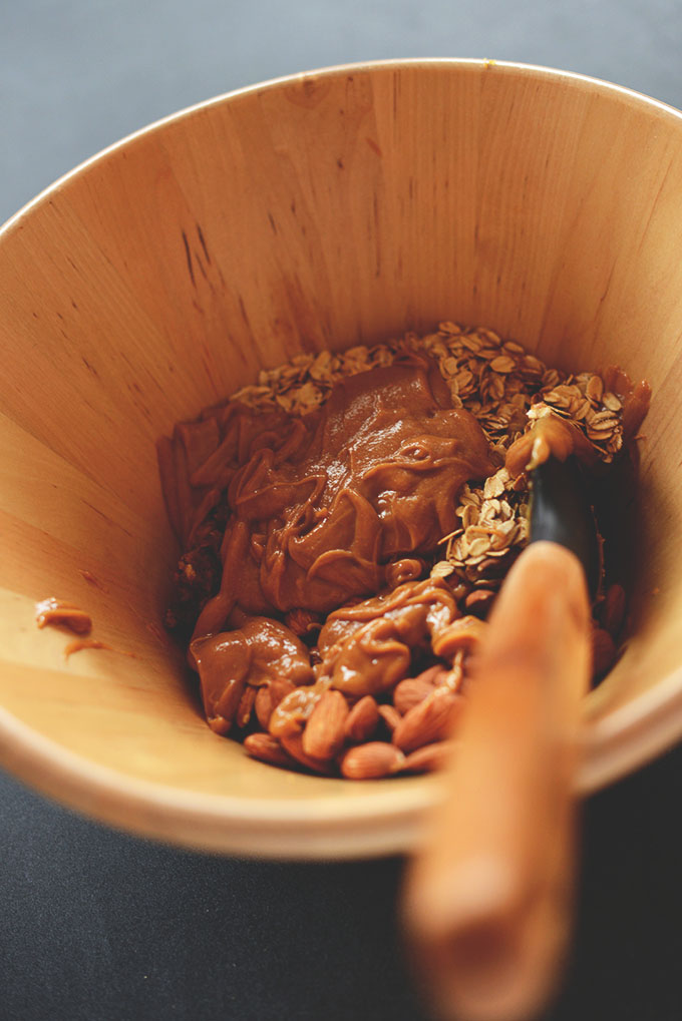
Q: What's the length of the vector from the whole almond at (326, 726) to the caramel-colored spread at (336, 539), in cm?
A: approx 7.6 centimetres
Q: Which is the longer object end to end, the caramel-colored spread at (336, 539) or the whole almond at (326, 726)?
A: the caramel-colored spread
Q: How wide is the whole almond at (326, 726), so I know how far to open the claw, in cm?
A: 1.1 centimetres wide.
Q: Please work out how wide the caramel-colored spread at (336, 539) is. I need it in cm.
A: 9.3 centimetres
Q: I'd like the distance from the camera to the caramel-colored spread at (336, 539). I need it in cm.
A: 39.0 centimetres.
